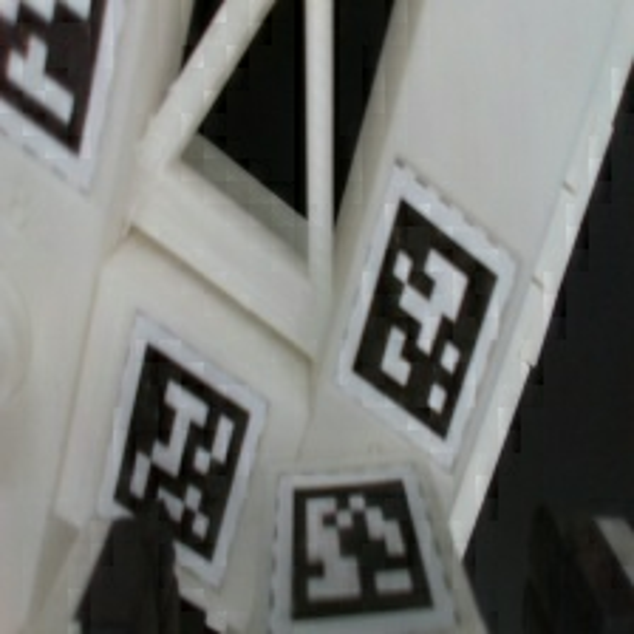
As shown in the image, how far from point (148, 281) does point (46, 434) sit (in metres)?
0.03

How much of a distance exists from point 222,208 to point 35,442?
0.04 meters

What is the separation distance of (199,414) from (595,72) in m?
0.08

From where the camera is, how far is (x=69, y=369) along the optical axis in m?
0.09

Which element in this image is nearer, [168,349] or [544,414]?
[168,349]

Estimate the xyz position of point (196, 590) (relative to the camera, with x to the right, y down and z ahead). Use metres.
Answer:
(-0.026, 0.033, 0.095)

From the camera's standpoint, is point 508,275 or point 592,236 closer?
point 508,275

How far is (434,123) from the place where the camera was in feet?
0.27

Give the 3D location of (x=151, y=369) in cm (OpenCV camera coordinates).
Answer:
(-3.3, 0.6, 8.7)

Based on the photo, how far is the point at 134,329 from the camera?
8.6cm

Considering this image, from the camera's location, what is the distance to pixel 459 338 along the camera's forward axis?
8.8cm

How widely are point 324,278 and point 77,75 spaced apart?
0.05 metres

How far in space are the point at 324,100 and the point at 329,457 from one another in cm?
4.0

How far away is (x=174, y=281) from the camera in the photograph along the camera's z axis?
88mm

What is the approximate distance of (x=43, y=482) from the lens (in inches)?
3.52

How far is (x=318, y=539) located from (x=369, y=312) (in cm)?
2.8

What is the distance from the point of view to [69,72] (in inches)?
3.08

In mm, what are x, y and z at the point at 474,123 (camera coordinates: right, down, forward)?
(28, -19, 82)

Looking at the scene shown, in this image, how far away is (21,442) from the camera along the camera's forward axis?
0.288 feet

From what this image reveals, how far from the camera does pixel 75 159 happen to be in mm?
81

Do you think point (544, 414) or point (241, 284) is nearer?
point (241, 284)
